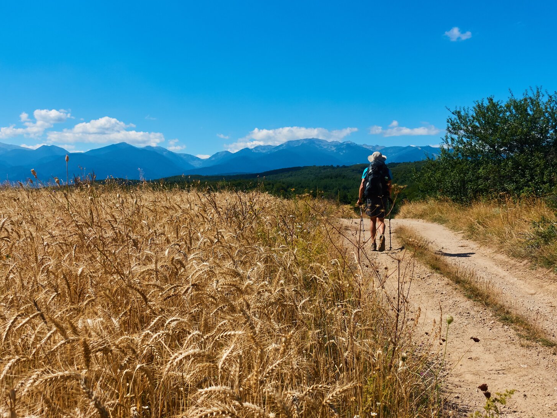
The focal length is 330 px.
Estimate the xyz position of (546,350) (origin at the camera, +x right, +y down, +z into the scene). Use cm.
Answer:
(331, 175, 433)

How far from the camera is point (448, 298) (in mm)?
6096

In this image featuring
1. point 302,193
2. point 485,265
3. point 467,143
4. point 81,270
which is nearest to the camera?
point 81,270

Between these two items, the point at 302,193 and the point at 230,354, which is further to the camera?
the point at 302,193

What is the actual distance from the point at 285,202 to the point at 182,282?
10.2 m

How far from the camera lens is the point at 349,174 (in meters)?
77.9

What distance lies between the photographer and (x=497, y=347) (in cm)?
444

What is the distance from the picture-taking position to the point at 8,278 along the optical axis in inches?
126

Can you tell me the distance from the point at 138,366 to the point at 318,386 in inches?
39.1

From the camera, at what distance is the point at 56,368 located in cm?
212

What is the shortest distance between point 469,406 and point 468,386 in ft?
1.25

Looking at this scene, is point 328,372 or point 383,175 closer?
point 328,372

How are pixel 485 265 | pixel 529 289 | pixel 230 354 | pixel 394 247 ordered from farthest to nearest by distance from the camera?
1. pixel 394 247
2. pixel 485 265
3. pixel 529 289
4. pixel 230 354

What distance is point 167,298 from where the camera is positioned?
2.79 meters

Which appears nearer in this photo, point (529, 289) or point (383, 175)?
point (529, 289)

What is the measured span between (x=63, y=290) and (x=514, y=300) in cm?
692

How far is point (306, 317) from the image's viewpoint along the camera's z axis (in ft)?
10.8

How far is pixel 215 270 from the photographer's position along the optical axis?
111 inches

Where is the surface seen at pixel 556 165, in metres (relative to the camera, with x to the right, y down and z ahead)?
(12.19, -1.93, 15.10)

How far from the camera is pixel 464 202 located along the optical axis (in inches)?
712

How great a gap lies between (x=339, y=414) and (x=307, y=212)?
872cm

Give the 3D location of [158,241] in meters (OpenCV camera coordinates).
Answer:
(-1.65, 0.45, 4.52)

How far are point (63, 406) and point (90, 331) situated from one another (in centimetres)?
46
